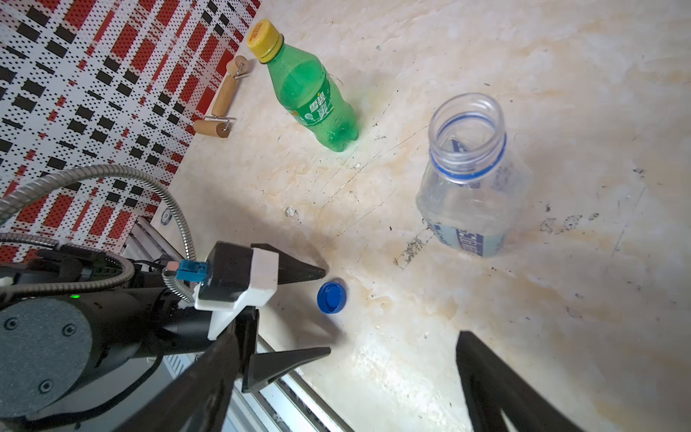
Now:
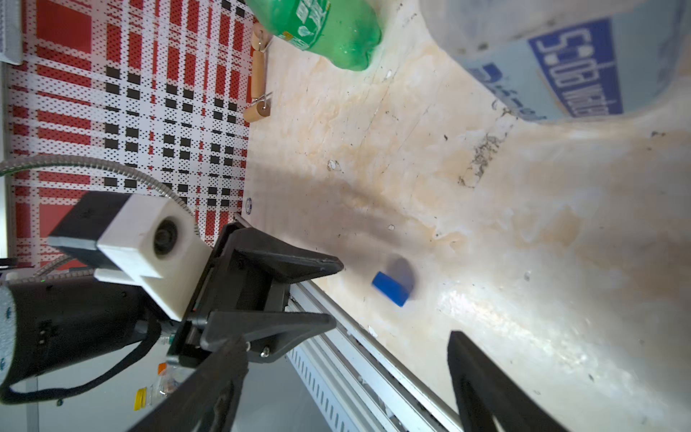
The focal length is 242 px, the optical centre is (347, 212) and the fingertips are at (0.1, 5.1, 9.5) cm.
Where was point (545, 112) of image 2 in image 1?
[451, 243]
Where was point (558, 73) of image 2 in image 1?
[462, 238]
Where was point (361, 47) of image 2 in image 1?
[341, 136]
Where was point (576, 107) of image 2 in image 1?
[465, 248]
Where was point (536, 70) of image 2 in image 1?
[454, 234]
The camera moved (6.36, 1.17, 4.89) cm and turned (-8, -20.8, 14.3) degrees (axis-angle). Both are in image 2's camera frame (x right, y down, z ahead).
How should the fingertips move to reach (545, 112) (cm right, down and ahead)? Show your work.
In image 1: (451, 243)
Lens distortion: small, but non-square pixels can throw off triangulation
Depth: about 11.9 cm
Right of the camera: about 9.7 cm
Down from the camera: about -4.6 cm
Offset = (right, down, depth) - fingertips = (9.7, -4.6, 11.9) - (0.1, 5.1, 9.5) = (9.6, -9.7, 2.4) cm
Would closing now pinch that exact spot? no
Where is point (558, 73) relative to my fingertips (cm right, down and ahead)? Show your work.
In image 1: (462, 238)
Lens distortion: small, but non-square pixels can throw off triangulation
Depth: about 8.3 cm
Right of the camera: about 7.3 cm
Down from the camera: about -4.5 cm
Offset = (right, down, depth) - fingertips = (7.3, -4.5, 8.3) - (0.1, 5.1, 9.5) = (7.2, -9.6, -1.2) cm
Would closing now pinch that exact spot? no
